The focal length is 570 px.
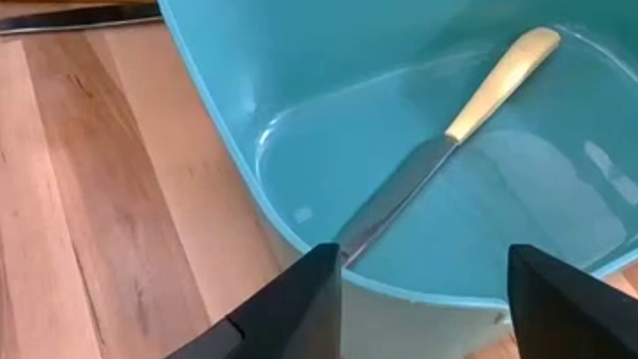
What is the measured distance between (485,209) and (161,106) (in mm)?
179

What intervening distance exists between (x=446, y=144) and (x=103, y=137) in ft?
0.577

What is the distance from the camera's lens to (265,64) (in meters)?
0.275

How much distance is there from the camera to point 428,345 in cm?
17.1

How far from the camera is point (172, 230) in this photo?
0.893 ft

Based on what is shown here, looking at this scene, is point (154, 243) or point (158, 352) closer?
point (158, 352)

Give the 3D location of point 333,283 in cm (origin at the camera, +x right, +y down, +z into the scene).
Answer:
(0.2, 1.6, 9.0)

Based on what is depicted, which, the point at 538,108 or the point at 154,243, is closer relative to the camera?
the point at 154,243

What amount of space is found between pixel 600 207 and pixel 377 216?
11.3 centimetres

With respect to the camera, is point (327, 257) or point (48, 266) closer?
point (327, 257)

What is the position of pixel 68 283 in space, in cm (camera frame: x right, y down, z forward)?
(-10.7, 4.5, 25.8)

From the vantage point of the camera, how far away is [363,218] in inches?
10.63

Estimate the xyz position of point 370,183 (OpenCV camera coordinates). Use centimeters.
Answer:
(2.6, 0.2, 28.4)

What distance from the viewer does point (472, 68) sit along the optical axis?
1.073ft

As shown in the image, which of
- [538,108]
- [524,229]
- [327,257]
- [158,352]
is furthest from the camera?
[538,108]

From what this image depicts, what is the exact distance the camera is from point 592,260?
0.257 metres

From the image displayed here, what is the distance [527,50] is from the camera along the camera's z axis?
0.318m

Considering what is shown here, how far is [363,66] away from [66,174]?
0.159 metres

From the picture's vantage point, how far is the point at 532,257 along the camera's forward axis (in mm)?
94

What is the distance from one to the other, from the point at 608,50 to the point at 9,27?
358mm

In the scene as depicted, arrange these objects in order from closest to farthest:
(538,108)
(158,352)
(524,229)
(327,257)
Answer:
(327,257), (158,352), (524,229), (538,108)

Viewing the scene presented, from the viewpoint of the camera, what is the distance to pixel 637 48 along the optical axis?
317 mm
